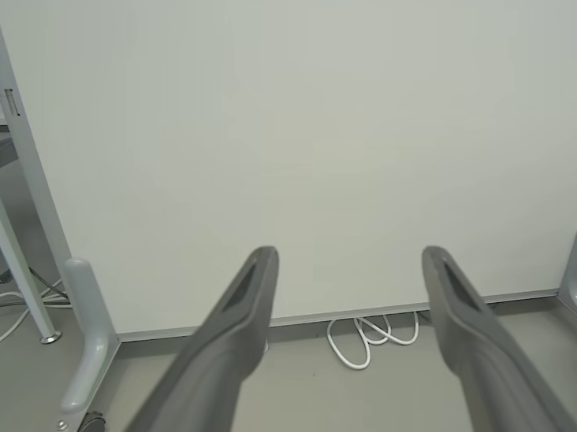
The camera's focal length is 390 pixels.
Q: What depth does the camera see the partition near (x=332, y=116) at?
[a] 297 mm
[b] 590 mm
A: [b] 590 mm
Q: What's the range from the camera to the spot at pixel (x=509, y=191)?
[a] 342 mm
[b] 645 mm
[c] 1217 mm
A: [b] 645 mm
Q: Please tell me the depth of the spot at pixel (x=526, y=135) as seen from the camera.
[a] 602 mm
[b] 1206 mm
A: [a] 602 mm
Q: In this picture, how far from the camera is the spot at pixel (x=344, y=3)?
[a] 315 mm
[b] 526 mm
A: [b] 526 mm
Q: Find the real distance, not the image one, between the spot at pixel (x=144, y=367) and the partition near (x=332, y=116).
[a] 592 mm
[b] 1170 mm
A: [a] 592 mm
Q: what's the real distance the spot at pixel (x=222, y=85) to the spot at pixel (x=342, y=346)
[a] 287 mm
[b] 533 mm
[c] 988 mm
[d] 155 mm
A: [b] 533 mm
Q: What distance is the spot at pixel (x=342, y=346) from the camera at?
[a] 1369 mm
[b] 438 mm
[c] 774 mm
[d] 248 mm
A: [c] 774 mm
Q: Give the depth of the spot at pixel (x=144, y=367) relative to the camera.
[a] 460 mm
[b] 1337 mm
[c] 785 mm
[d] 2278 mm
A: [c] 785 mm
